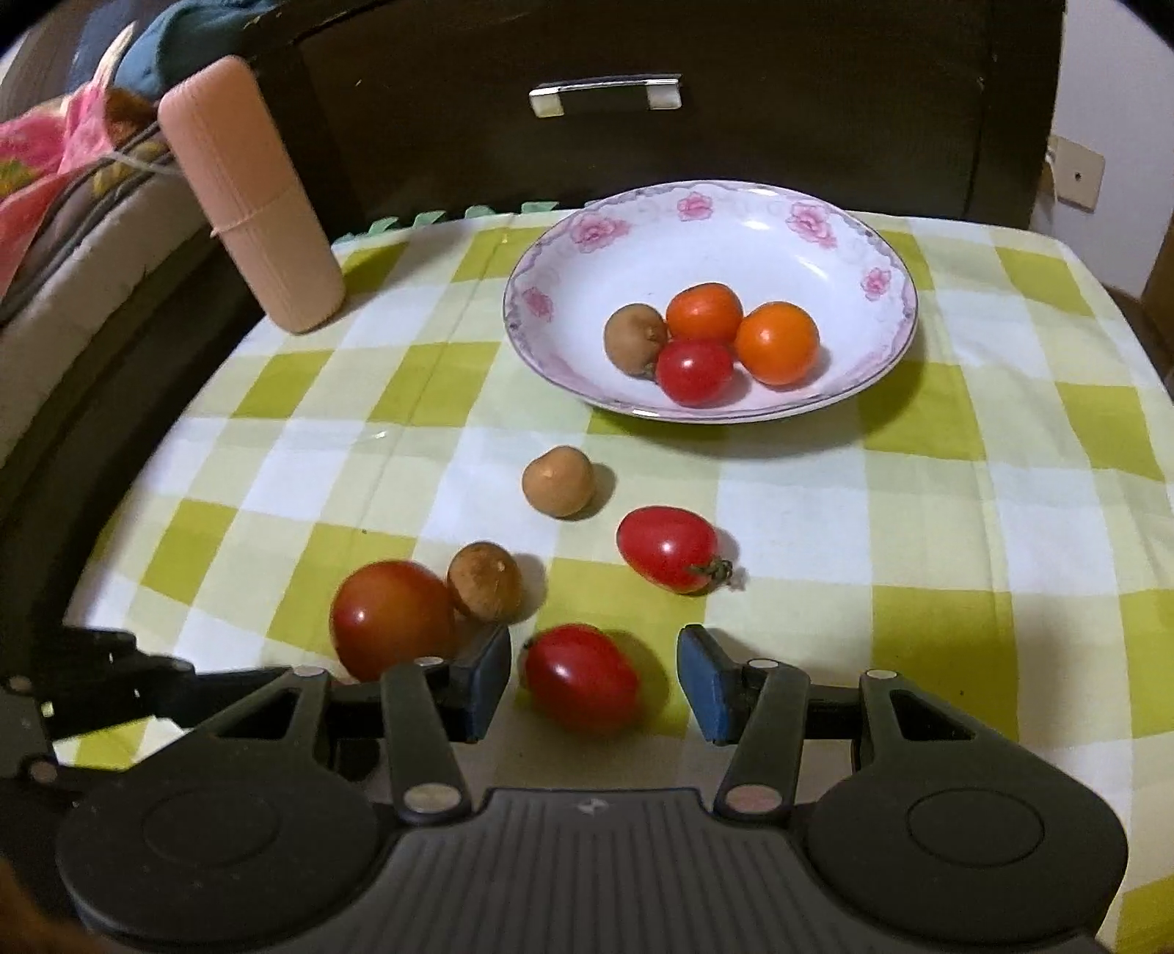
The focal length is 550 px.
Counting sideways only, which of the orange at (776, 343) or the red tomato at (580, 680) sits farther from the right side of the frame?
the red tomato
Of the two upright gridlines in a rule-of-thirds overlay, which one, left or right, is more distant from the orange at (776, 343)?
left
